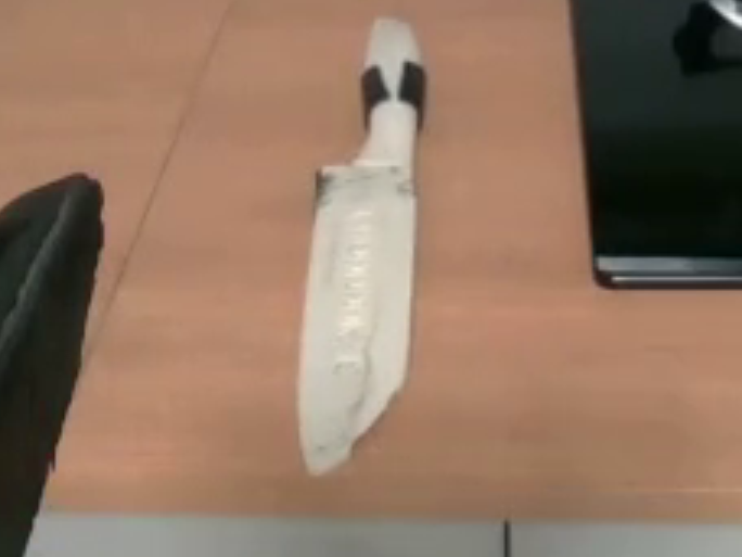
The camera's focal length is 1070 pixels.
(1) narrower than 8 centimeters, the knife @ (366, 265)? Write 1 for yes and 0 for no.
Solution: 1
